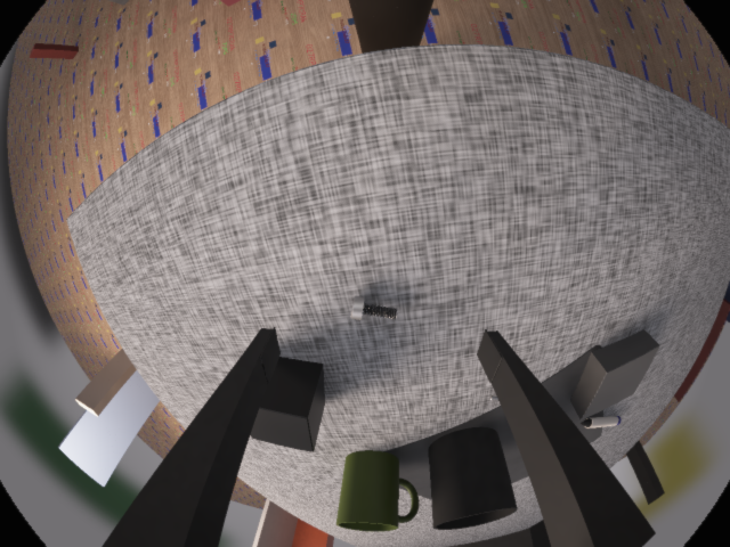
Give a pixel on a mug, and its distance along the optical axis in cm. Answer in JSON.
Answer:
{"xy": [469, 480], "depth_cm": 17.8}

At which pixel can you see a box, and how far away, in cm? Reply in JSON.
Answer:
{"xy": [614, 373], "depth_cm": 15.3}

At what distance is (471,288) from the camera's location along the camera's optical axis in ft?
0.540

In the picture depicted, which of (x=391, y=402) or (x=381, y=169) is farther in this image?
(x=391, y=402)

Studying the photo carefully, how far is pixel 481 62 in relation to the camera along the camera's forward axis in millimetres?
104

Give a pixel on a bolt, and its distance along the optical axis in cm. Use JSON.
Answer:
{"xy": [379, 311], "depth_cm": 16.5}

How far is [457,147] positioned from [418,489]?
1.556ft

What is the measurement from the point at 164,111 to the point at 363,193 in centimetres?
121.3

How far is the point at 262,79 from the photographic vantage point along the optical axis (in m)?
0.687

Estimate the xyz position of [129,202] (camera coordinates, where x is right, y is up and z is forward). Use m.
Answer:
(-0.203, 0.062, 0.154)

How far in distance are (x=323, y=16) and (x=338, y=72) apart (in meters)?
0.905

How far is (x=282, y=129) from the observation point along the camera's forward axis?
0.131 meters

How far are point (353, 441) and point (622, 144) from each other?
15.04 inches

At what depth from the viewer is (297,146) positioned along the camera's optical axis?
13.5 cm

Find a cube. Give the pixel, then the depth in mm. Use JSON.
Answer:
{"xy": [292, 406], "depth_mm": 160}

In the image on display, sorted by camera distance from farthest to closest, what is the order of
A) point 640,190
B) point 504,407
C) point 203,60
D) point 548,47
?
point 203,60, point 548,47, point 640,190, point 504,407

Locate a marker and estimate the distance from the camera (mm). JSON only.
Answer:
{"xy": [601, 422], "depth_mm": 222}

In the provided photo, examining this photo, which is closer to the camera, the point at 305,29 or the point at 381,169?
the point at 381,169

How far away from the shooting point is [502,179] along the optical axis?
133mm

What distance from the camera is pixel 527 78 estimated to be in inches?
4.07

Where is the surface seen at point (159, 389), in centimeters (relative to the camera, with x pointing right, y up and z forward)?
(-29.7, -16.7, 26.8)

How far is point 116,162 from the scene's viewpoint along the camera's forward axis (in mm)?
814
